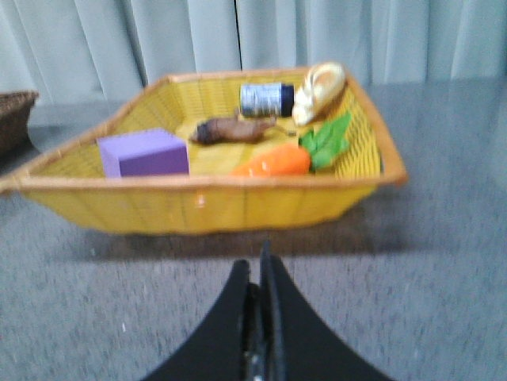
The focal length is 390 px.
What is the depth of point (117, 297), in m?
0.283
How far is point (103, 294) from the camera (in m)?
0.288
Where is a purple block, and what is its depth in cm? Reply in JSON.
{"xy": [152, 151], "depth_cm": 31.1}
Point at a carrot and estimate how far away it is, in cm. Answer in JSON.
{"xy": [287, 159], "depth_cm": 34.8}
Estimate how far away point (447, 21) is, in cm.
67.7
